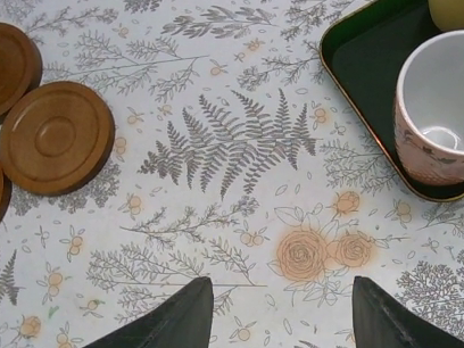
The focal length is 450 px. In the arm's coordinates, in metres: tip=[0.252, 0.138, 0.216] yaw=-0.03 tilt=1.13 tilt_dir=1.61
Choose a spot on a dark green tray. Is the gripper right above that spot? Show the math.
Dark green tray: pixel (367, 46)
Spot straight below the gripper: (323, 321)
Gap right in the image ≈ 0.042 m
Gap up in the image ≈ 0.235 m
Image right, in the arm's axes = (cos(yaw), sin(yaw)) = (cos(-0.03), sin(-0.03)) = (1.000, -0.030)
Image up, in the arm's axes = (-sin(yaw), cos(yaw)) = (0.030, 1.000)
Move = gap right × image right + gap up × image up = 0.042 × (1.000, -0.030) + 0.235 × (0.030, 1.000) = (0.049, 0.234) m
Goal = tip + move = (0.252, 0.138) + (0.049, 0.234) = (0.301, 0.372) m
Distance to move = √(0.049² + 0.234²) = 0.239 m
Lined up (within 0.02 m)? 0.239 ≥ 0.02, so no
